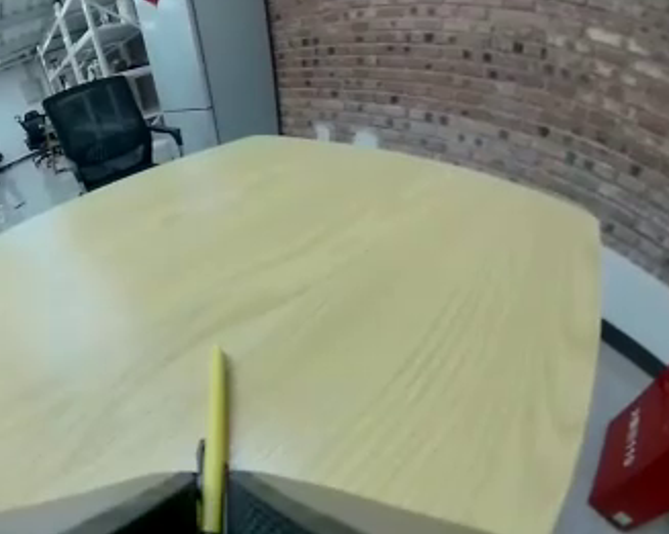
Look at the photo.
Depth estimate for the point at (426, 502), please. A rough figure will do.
I'd say 10 cm.
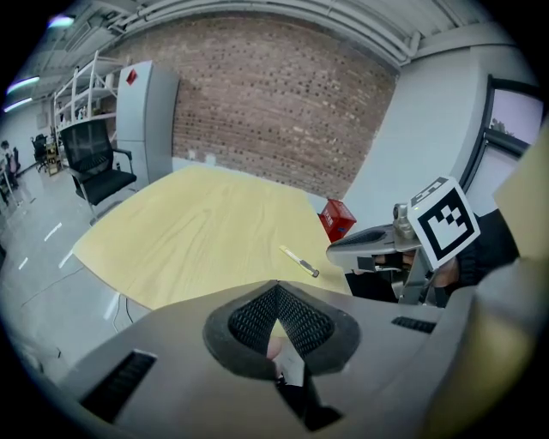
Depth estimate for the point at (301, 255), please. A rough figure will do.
I'd say 28 cm.
